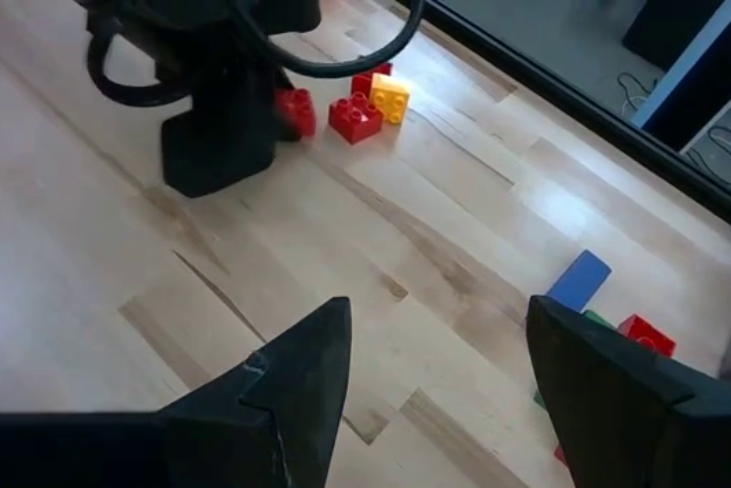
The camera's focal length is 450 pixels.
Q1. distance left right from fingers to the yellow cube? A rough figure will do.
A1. Left 3 centimetres.

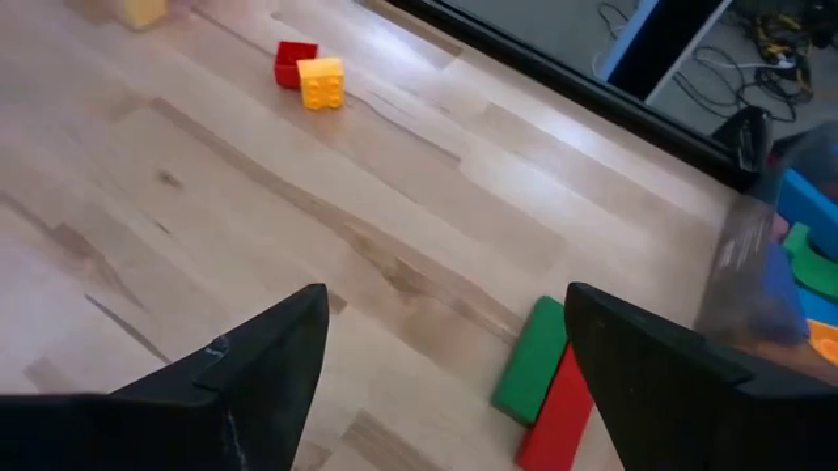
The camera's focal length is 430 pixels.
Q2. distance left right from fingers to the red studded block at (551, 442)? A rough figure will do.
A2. Right 6 centimetres.

